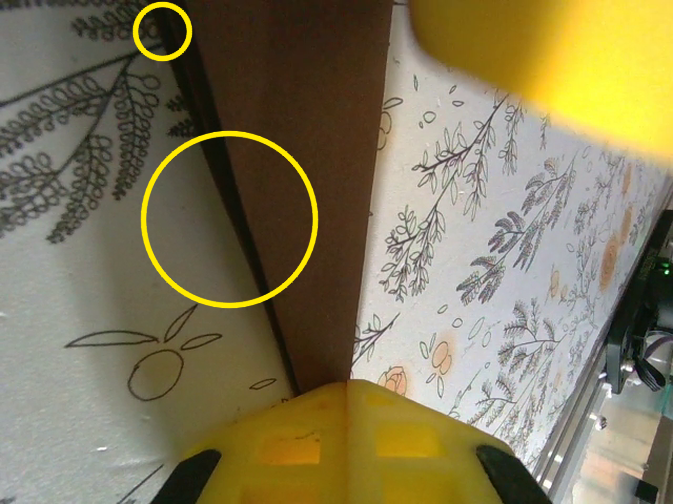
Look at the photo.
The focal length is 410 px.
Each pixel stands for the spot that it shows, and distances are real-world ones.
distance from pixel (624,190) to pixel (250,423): 11 inches.
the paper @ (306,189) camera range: 3 inches.
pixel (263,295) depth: 3 inches.
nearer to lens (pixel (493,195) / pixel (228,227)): Pixel (228,227).
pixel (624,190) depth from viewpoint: 10 inches.
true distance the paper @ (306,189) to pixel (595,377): 12 inches.
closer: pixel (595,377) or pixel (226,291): Pixel (226,291).
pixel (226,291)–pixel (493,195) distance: 4 inches.
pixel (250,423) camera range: 3 inches.
